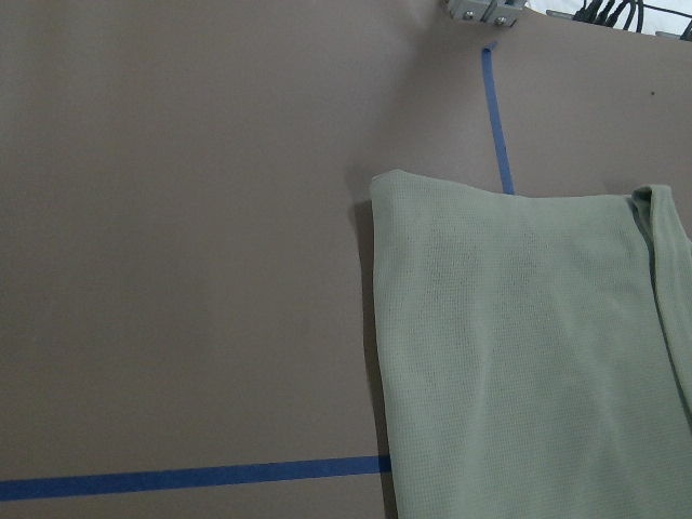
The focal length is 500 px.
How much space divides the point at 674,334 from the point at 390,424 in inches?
9.94

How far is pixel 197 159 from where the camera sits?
13.92 inches

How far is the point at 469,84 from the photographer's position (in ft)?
1.45

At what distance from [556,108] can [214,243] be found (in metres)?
0.33

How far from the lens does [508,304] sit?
1.235ft

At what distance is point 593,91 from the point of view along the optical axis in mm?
478

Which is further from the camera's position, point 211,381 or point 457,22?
point 457,22

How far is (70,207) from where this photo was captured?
0.32 m

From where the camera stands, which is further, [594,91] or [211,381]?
[594,91]

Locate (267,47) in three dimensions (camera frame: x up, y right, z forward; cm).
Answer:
(17.2, -6.3, 40.1)

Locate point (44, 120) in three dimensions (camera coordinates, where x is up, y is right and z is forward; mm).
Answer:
(95, -202, 335)

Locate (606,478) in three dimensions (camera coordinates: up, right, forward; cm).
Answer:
(-14.8, 17.8, 34.4)

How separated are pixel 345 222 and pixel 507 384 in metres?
0.16

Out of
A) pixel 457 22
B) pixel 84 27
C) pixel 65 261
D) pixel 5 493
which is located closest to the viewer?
pixel 5 493

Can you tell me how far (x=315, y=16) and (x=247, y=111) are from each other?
0.382 ft

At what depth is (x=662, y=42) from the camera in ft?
1.74

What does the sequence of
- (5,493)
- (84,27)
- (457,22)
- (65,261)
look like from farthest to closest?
1. (457,22)
2. (84,27)
3. (65,261)
4. (5,493)

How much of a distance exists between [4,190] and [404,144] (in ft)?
0.92

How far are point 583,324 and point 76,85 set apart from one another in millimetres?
409

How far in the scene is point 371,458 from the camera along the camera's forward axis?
0.31 metres

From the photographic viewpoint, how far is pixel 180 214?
0.34m

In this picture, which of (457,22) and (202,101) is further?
(457,22)

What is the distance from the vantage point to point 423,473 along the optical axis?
311 millimetres
